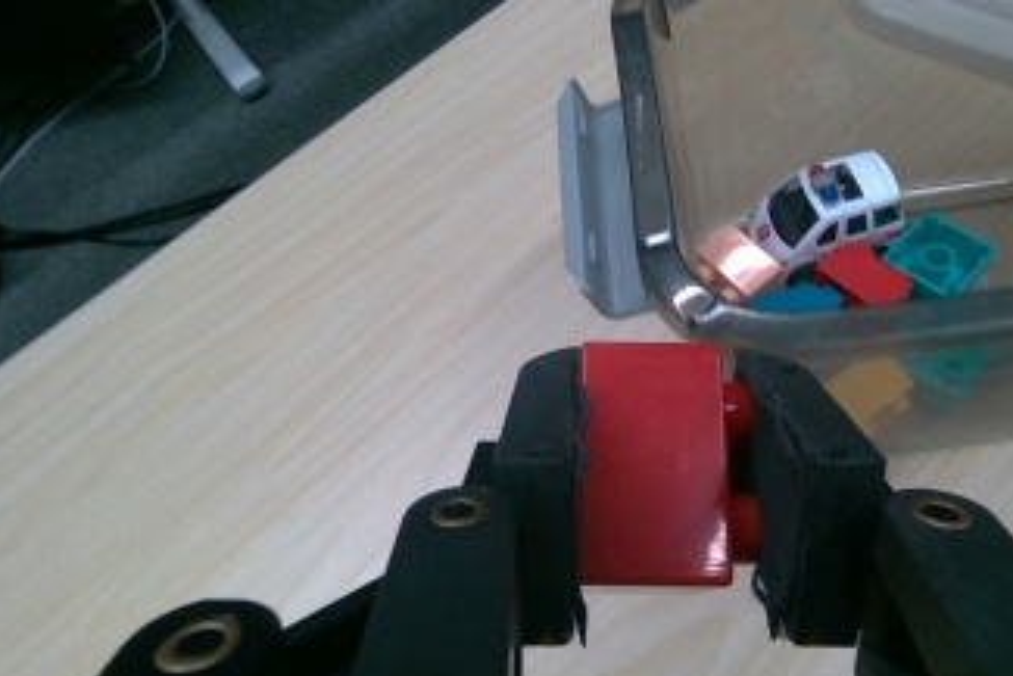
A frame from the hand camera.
Operator: Scanning the photo from the right edge inward, does the red brick near (652, 465) show up later than the toy car?
Robot: yes
Operator: In Hebrew reading order, which of the toy car or the red brick near (652, 465) would be read first?
Robot: the toy car
Operator: If the camera's far clipping plane were pulled steadily inward, which of the toy car or the red brick near (652, 465) would get clipped first?
Robot: the toy car
Operator: If the photo is rotated 90 degrees clockwise, which ends up farther right: the toy car or the red brick near (652, 465)?
Robot: the toy car
